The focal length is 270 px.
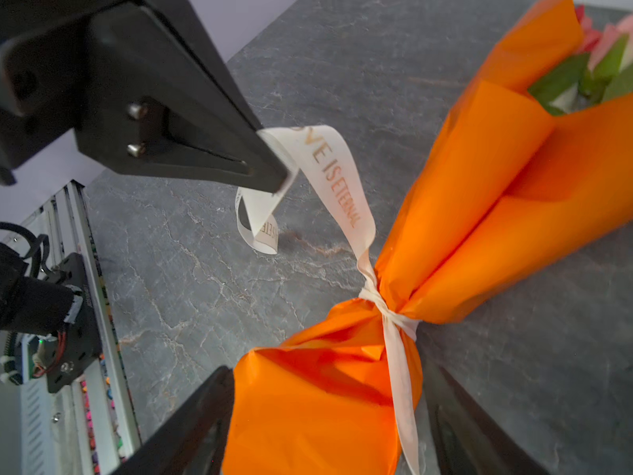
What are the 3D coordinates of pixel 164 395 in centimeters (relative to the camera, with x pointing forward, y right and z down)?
(29.8, -16.2, 15.8)

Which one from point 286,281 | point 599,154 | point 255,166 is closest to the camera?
point 255,166

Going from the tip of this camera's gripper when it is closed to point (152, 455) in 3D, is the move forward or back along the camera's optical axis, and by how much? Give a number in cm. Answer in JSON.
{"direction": "back", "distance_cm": 3.5}

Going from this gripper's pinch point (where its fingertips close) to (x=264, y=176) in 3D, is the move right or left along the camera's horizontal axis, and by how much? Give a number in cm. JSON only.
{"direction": "left", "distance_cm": 2.8}

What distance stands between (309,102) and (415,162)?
0.690 feet

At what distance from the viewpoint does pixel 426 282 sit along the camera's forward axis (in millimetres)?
188

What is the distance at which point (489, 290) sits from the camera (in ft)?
0.573

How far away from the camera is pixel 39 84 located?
79 millimetres

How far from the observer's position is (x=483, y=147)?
0.522 ft

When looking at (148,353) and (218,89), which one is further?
(148,353)

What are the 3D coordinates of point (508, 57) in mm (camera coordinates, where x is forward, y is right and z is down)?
(197, 150, -132)

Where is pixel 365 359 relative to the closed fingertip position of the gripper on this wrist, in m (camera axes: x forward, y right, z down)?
(0.116, 0.036, 0.042)

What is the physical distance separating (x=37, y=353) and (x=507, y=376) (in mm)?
547

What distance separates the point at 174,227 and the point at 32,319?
0.603 ft

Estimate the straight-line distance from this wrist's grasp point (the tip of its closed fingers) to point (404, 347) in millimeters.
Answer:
108

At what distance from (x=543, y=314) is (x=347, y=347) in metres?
0.158

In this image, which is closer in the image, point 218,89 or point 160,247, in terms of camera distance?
point 218,89

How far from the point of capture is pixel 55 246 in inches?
19.66

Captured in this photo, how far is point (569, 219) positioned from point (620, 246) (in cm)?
11.3

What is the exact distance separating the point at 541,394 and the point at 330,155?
0.726 ft

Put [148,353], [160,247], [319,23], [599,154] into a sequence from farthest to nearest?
1. [319,23]
2. [160,247]
3. [148,353]
4. [599,154]

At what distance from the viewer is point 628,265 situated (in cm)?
19.9

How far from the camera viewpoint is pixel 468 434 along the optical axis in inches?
2.60

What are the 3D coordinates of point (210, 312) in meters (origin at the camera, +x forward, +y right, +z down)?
(0.322, -0.124, 0.081)

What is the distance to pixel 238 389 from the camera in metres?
0.179

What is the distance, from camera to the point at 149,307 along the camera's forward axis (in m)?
0.359

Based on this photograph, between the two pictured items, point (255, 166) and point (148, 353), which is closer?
point (255, 166)
